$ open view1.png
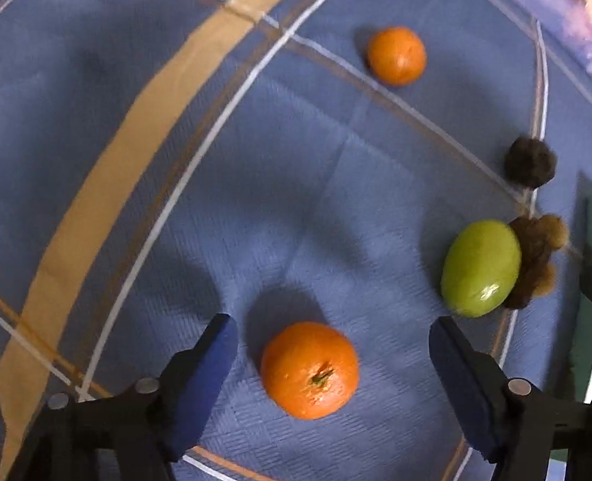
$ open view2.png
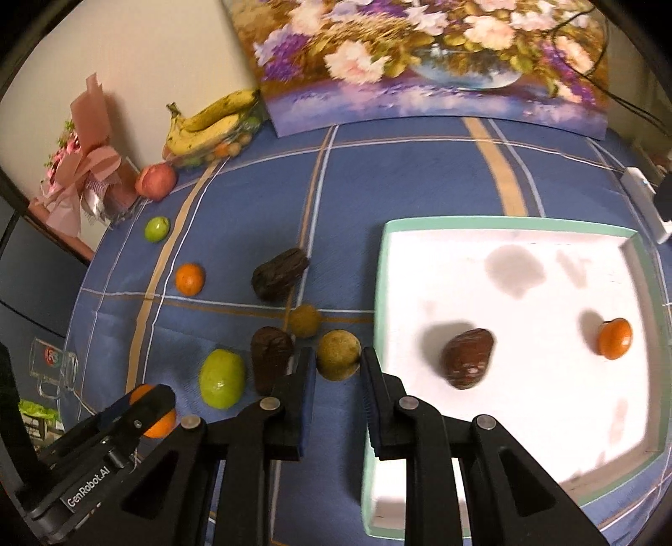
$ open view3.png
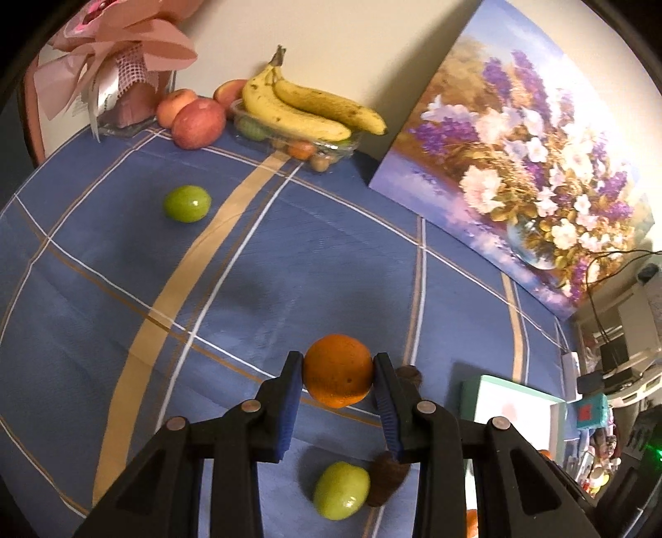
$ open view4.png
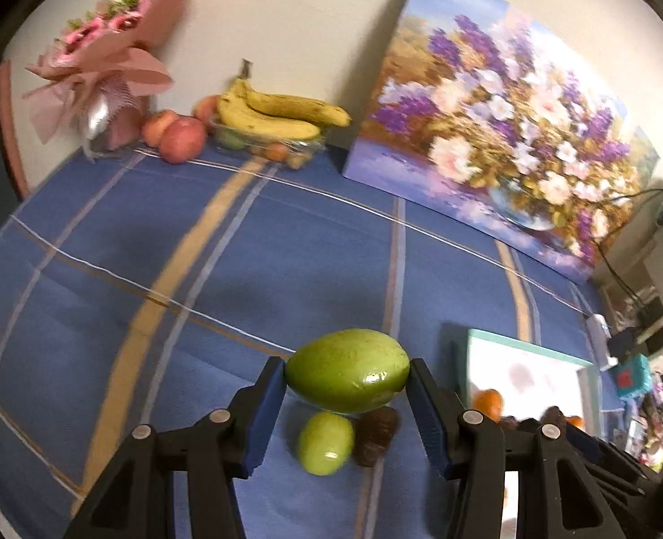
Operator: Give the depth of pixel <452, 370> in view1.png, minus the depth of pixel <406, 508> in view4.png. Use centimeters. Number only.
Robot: -8.1
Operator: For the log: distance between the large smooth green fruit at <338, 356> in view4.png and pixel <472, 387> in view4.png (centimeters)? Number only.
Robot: 22.9
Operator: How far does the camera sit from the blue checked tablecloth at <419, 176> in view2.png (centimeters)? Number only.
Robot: 24.2
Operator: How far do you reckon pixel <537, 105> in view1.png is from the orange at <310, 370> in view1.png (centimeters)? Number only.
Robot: 27.5
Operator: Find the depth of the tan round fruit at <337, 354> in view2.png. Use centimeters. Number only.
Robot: 11.7
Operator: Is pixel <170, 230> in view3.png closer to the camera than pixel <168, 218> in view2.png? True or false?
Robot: true
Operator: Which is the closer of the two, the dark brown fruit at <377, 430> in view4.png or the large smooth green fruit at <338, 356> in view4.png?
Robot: large smooth green fruit
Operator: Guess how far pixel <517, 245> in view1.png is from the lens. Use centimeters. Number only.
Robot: 14.1
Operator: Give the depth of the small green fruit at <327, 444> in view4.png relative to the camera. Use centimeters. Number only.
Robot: 16.6
